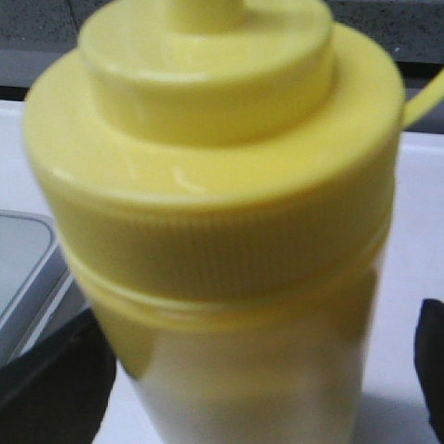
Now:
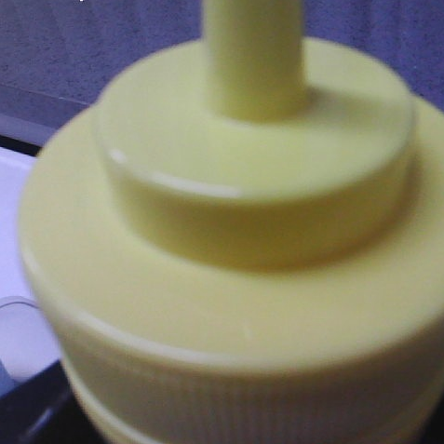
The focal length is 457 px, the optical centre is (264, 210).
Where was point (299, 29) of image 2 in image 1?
out of view
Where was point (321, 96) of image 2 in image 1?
moved
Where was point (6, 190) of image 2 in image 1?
out of view
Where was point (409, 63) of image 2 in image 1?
out of view
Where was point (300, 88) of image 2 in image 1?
moved
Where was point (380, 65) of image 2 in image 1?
out of view
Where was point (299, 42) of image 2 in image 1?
out of view
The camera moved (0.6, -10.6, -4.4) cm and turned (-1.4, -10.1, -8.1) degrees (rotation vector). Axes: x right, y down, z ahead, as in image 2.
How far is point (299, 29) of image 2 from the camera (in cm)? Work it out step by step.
Same point in image 1: out of view, so can't triangulate
Depth by eye: about 6.0 cm
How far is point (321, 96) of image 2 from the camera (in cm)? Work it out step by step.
Same point in image 1: it moved, so can't triangulate
Depth by eye: about 6.8 cm
